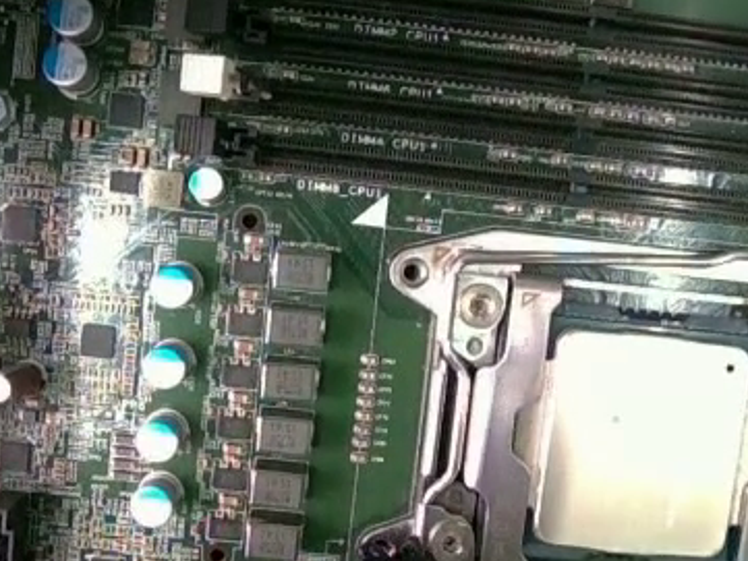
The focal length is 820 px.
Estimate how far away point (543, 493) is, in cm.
15.9
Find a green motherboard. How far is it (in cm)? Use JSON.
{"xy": [315, 338], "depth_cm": 15.4}
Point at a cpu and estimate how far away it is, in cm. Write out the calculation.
Position in the image: (651, 444)
Edges: (640, 553), (658, 336)
Size in the image = √((658 − 640)² + (553 − 336)²) = 218 px
Actual size ≈ 4.3 cm
Distance from the camera = focal length × actual size / size in the image = 820 × 4.3 / 218 = 16.2 cm
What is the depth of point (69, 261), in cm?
15.9
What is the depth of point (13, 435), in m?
0.161
